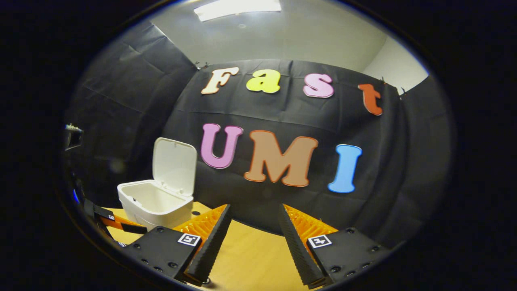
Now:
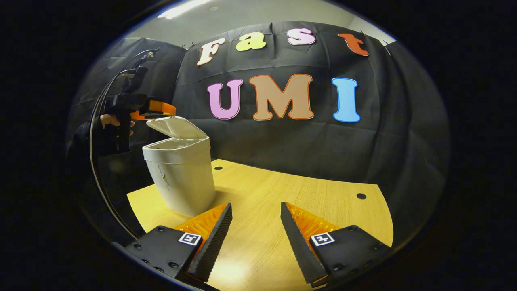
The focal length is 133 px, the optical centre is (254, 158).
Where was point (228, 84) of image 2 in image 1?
[227, 129]
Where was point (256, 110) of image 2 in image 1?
[249, 169]
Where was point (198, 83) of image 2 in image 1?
[196, 115]
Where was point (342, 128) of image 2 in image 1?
[334, 198]
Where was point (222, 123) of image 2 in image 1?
[209, 170]
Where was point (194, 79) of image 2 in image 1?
[193, 108]
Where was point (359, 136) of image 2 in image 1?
[348, 206]
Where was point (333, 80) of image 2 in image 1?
[338, 146]
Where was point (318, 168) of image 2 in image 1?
hidden
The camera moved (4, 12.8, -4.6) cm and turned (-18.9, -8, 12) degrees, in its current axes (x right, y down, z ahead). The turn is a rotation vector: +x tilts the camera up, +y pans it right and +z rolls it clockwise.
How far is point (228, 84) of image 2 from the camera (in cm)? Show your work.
Match in image 1: (227, 129)
Lens distortion: too large to triangulate
Depth by eye ~ 72.6 cm
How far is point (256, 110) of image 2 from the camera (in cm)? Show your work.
Match in image 1: (249, 169)
Lens distortion: too large to triangulate
Depth by eye ~ 71.8 cm
